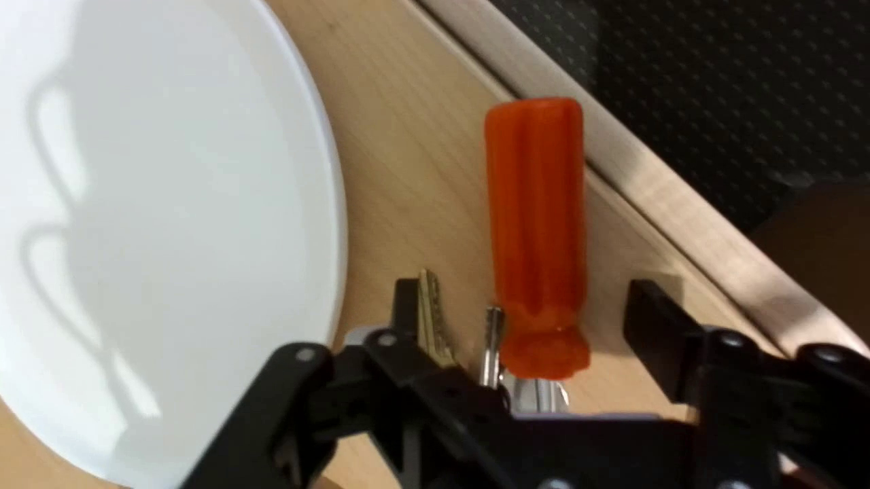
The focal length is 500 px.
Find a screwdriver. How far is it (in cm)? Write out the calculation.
Pixel: (540, 224)
Endpoints: (532, 99), (544, 379)
Span in pixels = √((544 − 532)² + (379 − 99)²) = 280 px
Actual span ≈ 8.9 cm
Distance from the camera = focal length × actual span ÷ span in pixels = 500 × 8.9 ÷ 280 = 15.9 cm
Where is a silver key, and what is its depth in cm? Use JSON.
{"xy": [490, 346], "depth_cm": 17.8}
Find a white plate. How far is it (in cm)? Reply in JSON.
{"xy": [204, 204], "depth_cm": 21.6}
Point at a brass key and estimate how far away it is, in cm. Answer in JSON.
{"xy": [431, 316], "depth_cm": 18.1}
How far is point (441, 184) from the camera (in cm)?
17.8
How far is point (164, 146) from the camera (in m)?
0.218
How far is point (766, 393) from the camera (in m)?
0.093
